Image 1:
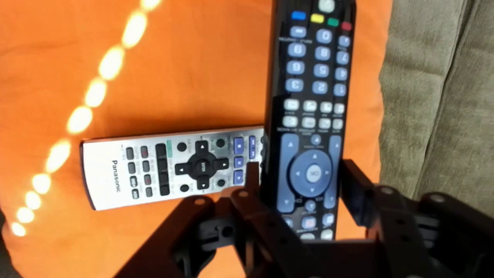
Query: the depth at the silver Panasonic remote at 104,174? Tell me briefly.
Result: Estimated at 18.7 cm.
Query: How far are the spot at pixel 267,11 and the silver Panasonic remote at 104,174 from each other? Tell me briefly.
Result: It comes to 15.6 cm.
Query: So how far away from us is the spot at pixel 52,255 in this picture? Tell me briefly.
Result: It's 22.5 cm away.
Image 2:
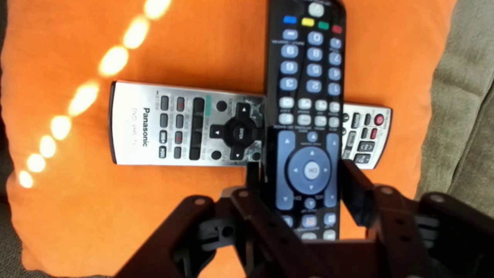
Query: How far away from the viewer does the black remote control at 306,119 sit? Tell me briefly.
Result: Its depth is about 15.4 cm.
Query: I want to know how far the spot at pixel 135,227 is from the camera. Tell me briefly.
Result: The camera is 20.3 cm from the spot at pixel 135,227.
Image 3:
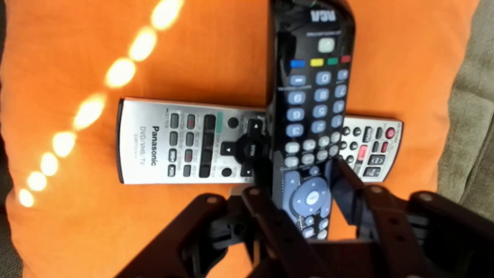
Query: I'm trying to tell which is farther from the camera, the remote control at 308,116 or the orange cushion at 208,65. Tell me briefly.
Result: It would be the orange cushion.
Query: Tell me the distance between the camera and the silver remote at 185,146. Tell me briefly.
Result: Around 16.0 cm.
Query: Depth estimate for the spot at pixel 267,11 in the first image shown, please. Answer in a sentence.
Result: The spot at pixel 267,11 in the first image shown sits about 19.9 cm away.
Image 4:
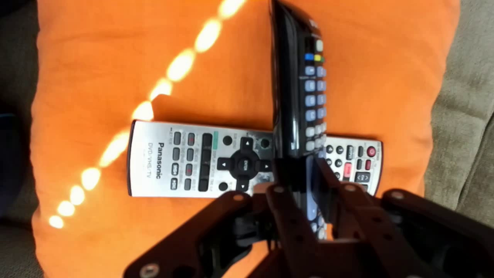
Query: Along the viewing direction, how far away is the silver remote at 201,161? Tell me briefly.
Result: I'd estimate 18.7 cm.
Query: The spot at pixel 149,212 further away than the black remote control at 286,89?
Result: Yes
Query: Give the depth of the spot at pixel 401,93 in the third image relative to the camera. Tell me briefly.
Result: 19.8 cm, roughly.
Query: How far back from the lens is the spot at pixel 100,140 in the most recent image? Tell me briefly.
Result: Close to 19.2 cm.
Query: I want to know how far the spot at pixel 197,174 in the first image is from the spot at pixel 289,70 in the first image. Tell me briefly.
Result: My estimate is 10.3 cm.
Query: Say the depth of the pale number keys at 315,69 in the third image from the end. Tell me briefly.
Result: It's roughly 15.2 cm from the lens.
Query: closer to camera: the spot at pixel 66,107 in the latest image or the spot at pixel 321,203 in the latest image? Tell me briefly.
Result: The spot at pixel 321,203 in the latest image.
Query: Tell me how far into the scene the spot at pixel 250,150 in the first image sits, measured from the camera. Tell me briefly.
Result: About 21.4 cm from the camera.
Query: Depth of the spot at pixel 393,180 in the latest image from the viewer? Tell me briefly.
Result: 24.5 cm, roughly.
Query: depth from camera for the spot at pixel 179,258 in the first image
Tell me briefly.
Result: That's 9.1 cm.
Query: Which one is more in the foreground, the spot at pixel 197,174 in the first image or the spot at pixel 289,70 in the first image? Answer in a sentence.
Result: The spot at pixel 289,70 in the first image sits closer.
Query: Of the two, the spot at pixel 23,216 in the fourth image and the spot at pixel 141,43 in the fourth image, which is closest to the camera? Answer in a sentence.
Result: The spot at pixel 141,43 in the fourth image is the nearer one.
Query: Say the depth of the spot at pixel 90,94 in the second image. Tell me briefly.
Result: Close to 17.5 cm.
